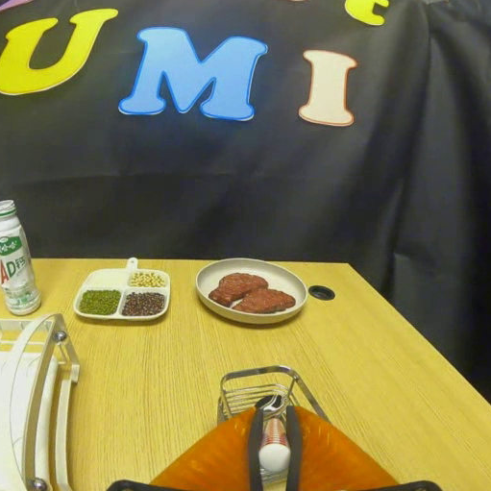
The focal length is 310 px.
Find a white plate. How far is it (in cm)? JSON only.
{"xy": [282, 279], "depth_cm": 58.1}
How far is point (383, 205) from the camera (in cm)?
100.1
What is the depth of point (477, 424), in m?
0.294
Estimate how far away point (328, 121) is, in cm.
79.8
